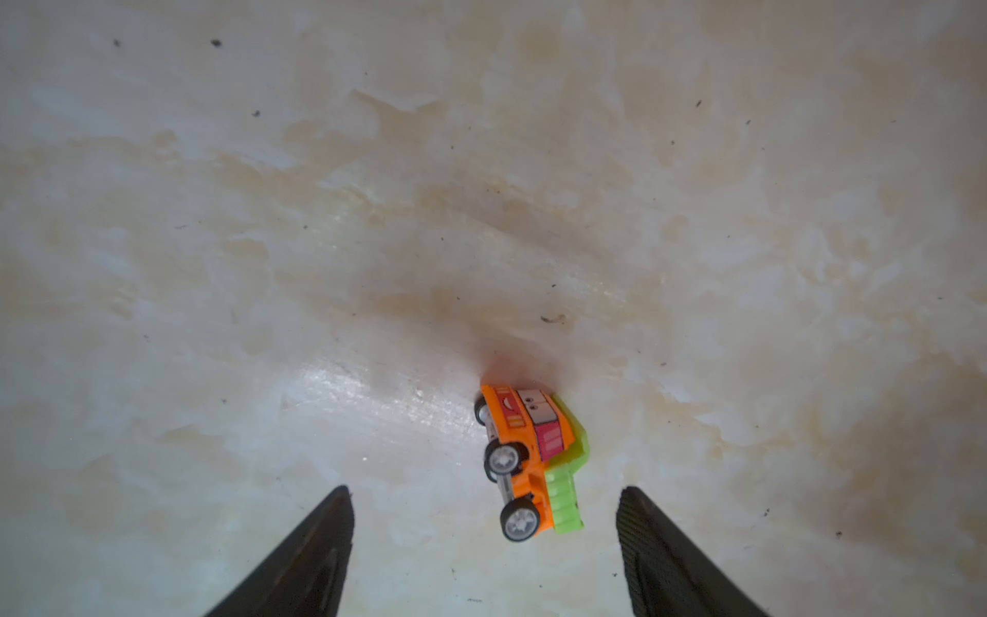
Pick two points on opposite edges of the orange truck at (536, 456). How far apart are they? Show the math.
Real size: about 3.4 cm
Edges: (483, 466), (588, 447)
Size in the image = sqrt((588 - 483)^2 + (466 - 447)^2) = 107 px
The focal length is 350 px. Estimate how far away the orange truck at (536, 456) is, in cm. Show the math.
Depth = focal length * real size / size in the image = 350 * 3.4 / 107 = 11.1 cm
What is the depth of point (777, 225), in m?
0.126
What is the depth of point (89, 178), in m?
0.101
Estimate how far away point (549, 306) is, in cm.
12.5
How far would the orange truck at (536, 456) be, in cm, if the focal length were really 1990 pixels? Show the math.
Depth = focal length * real size / size in the image = 1990 * 3.4 / 107 = 63.2 cm
